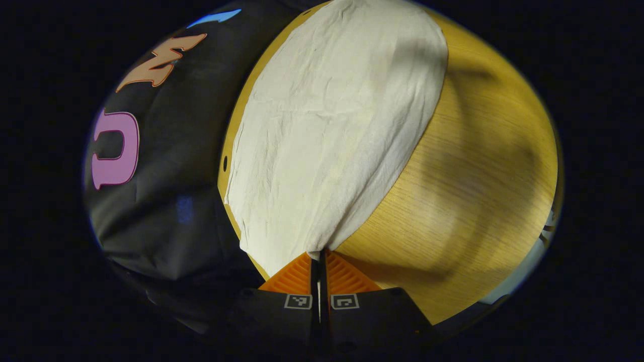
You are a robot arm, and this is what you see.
What's the camera depth reading for the surface at <395, 115>?
~0.09m
Checking: how far is the surface at <267, 173> from my camera right now?
~0.21m
Does the camera see the surface at <305, 297> at a greater distance than the surface at <301, 91>? Yes or no?
no
Of the two, the surface at <336, 122> and the surface at <210, 188>, which one is farther back?
the surface at <210, 188>
How far would I have to move to get from the surface at <305, 297> to the surface at <301, 91> in a straight line?
~0.22m
The surface at <432, 153> is how far from the camera?
~0.08m
